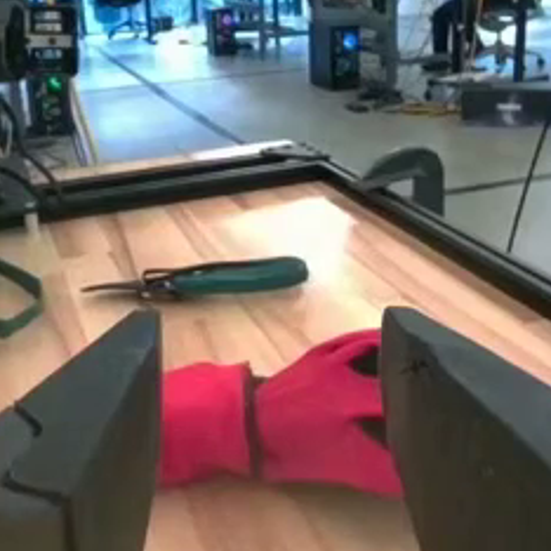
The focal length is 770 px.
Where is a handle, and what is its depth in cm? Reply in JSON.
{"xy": [241, 276], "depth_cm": 55.8}
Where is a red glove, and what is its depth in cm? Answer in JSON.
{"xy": [314, 417], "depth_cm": 34.6}
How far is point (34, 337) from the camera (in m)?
0.528
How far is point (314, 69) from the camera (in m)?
5.527
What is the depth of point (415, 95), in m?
5.051
